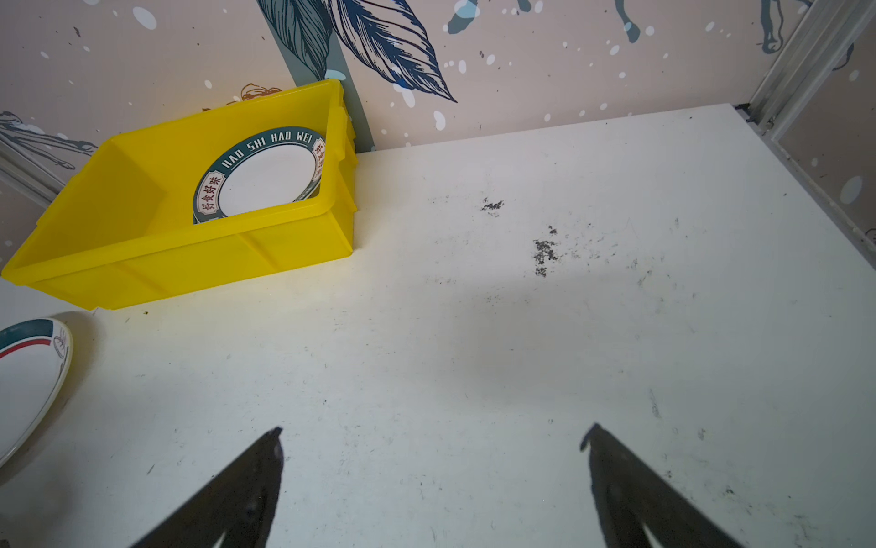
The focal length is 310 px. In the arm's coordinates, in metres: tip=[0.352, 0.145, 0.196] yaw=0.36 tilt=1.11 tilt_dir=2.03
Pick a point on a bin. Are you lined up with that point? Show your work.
Bin: at (117, 250)
Going straight down, the gripper lands at: (478, 484)
Gap right in the picture ≈ -0.341 m
Gap up in the picture ≈ 0.186 m
Picture right, in the arm's axes = (cos(yaw), sin(yaw)) = (cos(0.36), sin(0.36)) = (0.936, 0.352)
Picture up, in the arm's axes = (-sin(yaw), cos(yaw)) = (-0.352, 0.936)
Move = gap right * picture right + gap up * picture up = -0.341 * (0.936, 0.352) + 0.186 * (-0.352, 0.936) = (-0.385, 0.054) m
Target = tip + move = (0.352, 0.145) + (-0.385, 0.054) = (-0.033, 0.199) m
Distance to move = sqrt((-0.385)^2 + 0.054^2) = 0.389 m
Lined up (within 0.02 m)? 0.389 >= 0.02, so no
